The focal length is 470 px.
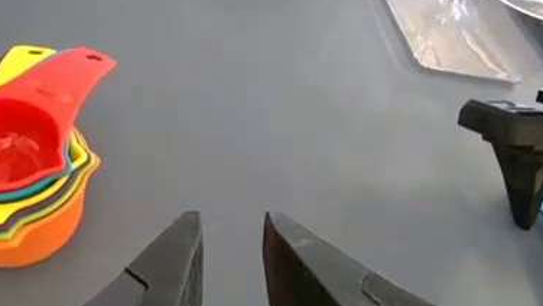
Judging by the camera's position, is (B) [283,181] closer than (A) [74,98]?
No

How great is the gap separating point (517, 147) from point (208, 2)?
0.989 ft

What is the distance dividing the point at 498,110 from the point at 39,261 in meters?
0.329

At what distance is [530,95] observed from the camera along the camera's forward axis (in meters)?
0.547

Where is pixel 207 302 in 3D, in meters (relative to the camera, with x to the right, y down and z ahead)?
(-0.038, 0.088, 0.278)

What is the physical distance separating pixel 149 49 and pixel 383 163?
0.218 meters

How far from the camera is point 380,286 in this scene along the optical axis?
75 millimetres

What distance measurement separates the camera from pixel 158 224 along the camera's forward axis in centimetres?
30.0

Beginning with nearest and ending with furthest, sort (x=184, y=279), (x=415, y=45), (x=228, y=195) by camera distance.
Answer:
(x=184, y=279) < (x=228, y=195) < (x=415, y=45)

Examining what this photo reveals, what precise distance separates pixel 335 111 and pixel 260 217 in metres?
0.141

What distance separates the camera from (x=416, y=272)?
345mm

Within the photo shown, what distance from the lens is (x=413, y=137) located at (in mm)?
438

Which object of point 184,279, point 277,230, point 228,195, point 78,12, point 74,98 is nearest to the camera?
point 184,279

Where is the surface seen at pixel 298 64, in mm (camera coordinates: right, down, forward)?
(23, -83, 457)

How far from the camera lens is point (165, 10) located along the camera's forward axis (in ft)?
1.466

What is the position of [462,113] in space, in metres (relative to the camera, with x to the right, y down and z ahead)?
(0.144, -0.030, 0.391)

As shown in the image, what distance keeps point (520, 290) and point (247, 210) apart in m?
0.202

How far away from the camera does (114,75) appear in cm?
36.9

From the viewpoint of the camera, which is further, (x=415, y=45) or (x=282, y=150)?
(x=415, y=45)

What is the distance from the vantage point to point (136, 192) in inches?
12.14

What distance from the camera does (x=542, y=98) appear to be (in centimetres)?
39.8

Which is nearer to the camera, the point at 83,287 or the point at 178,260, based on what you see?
the point at 178,260
